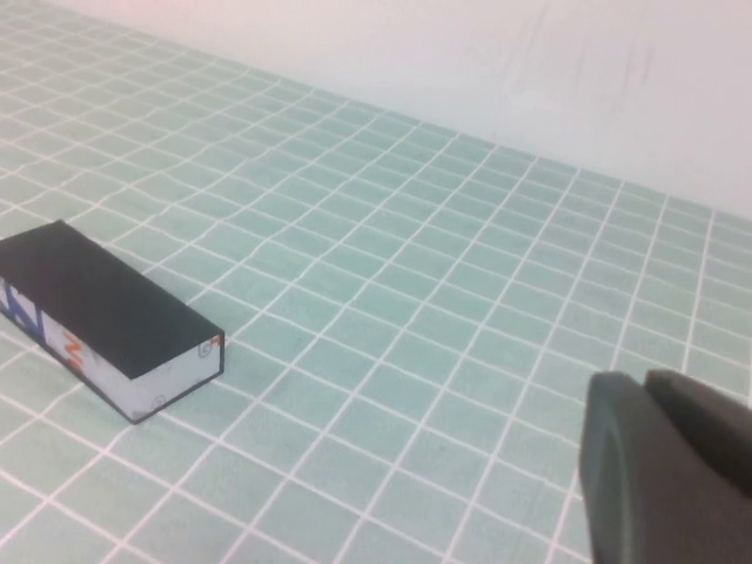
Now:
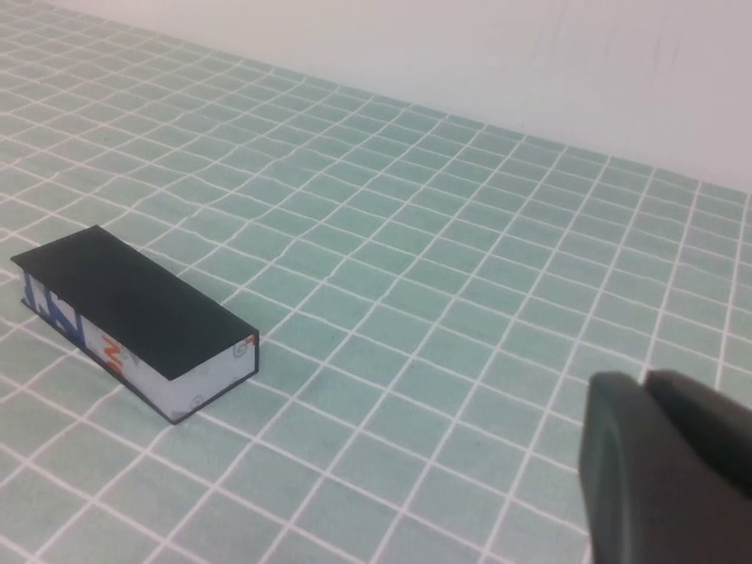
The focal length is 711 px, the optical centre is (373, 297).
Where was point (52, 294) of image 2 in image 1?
[12, 288]
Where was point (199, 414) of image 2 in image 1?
[160, 414]
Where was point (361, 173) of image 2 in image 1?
[333, 176]
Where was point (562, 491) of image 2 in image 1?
[524, 498]
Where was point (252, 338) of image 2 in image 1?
[217, 339]
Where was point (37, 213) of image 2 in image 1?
[0, 206]
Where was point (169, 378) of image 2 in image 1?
[131, 377]
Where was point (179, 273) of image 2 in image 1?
[144, 270]
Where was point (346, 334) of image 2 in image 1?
[313, 336]
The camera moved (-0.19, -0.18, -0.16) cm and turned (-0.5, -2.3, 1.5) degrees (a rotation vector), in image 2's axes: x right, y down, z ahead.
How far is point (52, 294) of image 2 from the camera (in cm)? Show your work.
Match in image 1: (12, 288)
Lens distortion: small
With the camera's turn undone = (12, 288) rotated by (0.5, 2.3, -1.5) degrees = (47, 291)
Disparity in x = 47 - 52 = -5 px, too small to triangulate
Estimated depth ≈ 45.8 cm
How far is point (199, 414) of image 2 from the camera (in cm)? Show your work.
Match in image 1: (160, 414)
Lens distortion: small
With the camera's turn undone = (160, 414) rotated by (0.5, 2.3, -1.5) degrees = (194, 411)
Disparity in x = 194 - 199 = -5 px, too small to triangulate
Estimated depth ≈ 43.5 cm
